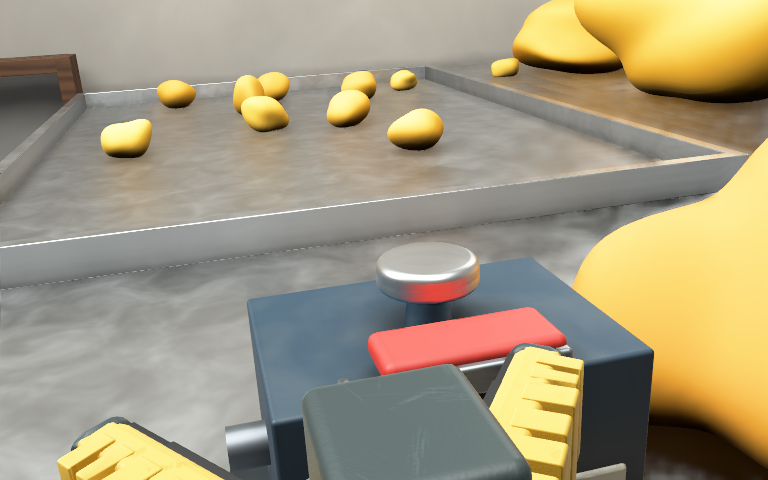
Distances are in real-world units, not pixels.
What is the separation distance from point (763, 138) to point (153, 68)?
1694 millimetres

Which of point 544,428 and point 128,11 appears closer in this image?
point 544,428

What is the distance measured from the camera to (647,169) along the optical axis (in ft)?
2.80

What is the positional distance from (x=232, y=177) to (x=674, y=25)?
0.93 metres

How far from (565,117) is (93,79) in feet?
4.88

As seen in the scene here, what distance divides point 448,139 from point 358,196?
0.36m

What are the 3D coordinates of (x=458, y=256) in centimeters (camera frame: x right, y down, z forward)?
(3.1, 0.7, 29.8)

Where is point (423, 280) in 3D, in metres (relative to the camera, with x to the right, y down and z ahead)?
(0.016, 0.016, 0.280)

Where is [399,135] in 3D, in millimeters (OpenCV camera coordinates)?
(25, -168, 1138)

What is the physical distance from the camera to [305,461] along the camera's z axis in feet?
0.82

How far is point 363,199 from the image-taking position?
2.573 ft

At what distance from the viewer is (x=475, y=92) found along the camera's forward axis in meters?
1.69

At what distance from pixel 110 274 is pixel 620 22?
1.20 m

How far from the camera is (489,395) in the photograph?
0.664 ft

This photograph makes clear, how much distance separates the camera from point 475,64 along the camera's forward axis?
2409 millimetres

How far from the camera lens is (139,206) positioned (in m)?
0.94

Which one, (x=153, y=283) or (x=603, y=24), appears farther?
(x=603, y=24)

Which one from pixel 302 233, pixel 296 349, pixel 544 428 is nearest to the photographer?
pixel 544 428

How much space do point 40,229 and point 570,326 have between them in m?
0.76

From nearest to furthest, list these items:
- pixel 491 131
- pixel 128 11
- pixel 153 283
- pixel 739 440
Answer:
pixel 739 440 → pixel 153 283 → pixel 491 131 → pixel 128 11

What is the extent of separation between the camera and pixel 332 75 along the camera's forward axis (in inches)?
77.77

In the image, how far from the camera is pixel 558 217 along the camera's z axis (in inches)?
32.76

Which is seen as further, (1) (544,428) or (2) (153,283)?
(2) (153,283)
